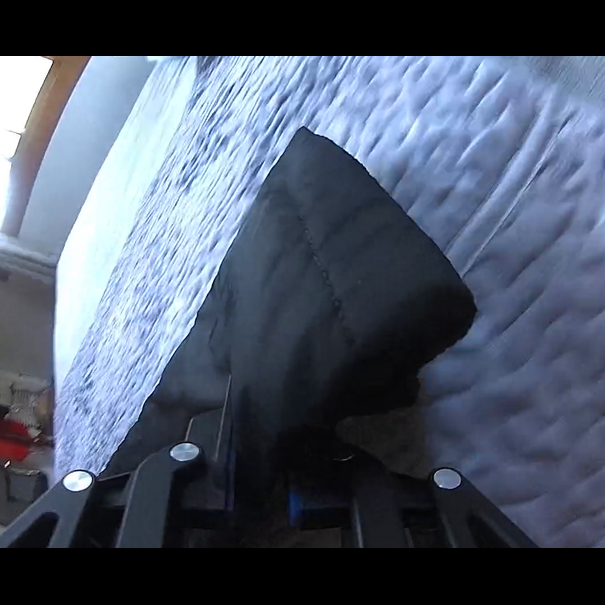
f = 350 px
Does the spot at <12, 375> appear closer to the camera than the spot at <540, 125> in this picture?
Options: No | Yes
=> No
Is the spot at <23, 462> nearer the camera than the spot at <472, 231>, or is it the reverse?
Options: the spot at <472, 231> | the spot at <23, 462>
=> the spot at <472, 231>
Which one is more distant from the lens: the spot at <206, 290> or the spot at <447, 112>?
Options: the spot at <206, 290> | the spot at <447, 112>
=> the spot at <206, 290>
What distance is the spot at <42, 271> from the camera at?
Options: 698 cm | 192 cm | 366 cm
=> 192 cm
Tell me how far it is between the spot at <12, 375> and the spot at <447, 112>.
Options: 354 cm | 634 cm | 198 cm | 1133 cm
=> 354 cm
